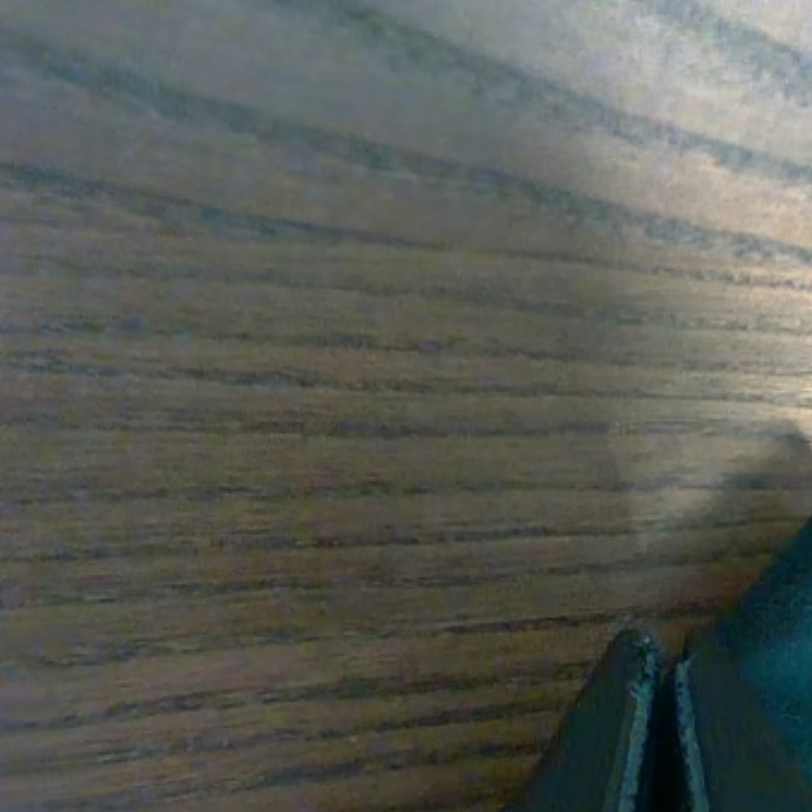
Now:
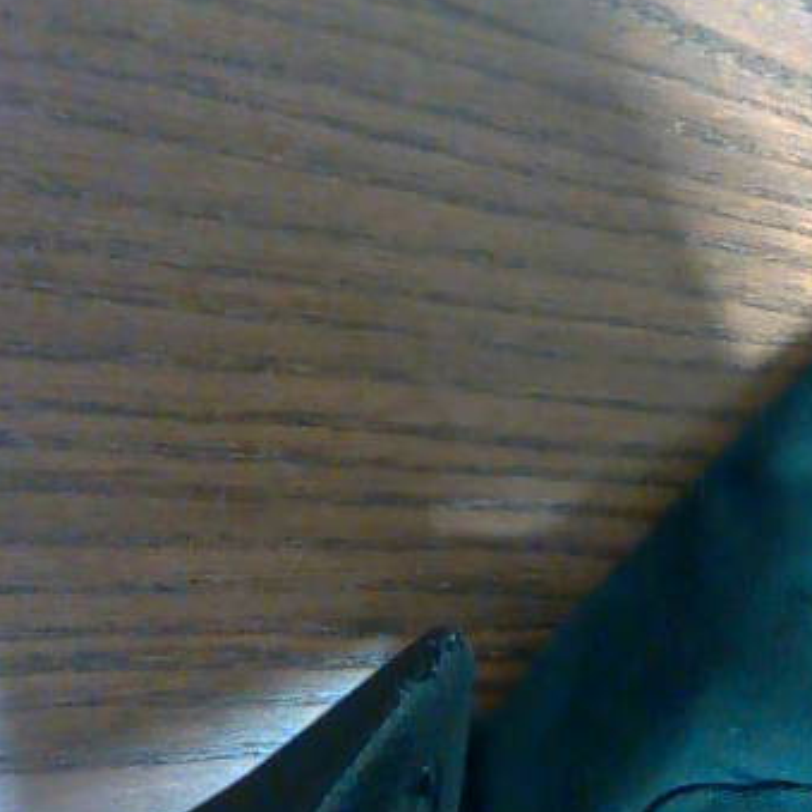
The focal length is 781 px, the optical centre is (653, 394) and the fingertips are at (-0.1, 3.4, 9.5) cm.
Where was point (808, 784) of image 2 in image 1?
out of view
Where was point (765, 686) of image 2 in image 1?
out of view
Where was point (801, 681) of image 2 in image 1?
out of view
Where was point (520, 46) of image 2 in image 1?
[400, 259]
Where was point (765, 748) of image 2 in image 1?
out of view
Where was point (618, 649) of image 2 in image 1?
out of view
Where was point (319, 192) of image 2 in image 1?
[187, 450]
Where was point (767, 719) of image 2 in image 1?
out of view
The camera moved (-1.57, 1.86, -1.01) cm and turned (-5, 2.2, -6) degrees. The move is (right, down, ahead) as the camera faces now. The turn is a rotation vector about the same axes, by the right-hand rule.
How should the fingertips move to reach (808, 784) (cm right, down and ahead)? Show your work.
Match in image 1: out of view, so can't triangulate
Estimated depth ≈ 12.3 cm
Right of the camera = (x - centre x) * depth / focal length = (808 - 653) * 12.3 / 781 = 2.4 cm
Down from the camera = (y - centre y) * depth / focal length = (784 - 394) * 12.3 / 781 = 6.1 cm
From the fingertips = (right, down, depth) - fingertips = (2.4, 6.1, 12.3) - (-0.1, 3.4, 9.5) = (2.5, 2.7, 2.8) cm
Is that point where the fingertips would close? no
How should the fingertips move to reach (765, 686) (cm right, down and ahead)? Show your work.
Match in image 1: out of view, so can't triangulate
Estimated depth ≈ 11.6 cm
Right of the camera = (x - centre x) * depth / focal length = (765 - 653) * 11.6 / 781 = 1.7 cm
Down from the camera = (y - centre y) * depth / focal length = (686 - 394) * 11.6 / 781 = 4.3 cm
From the fingertips = (right, down, depth) - fingertips = (1.7, 4.3, 11.6) - (-0.1, 3.4, 9.5) = (1.8, 0.9, 2.1) cm
Is that point where the fingertips would close? maybe
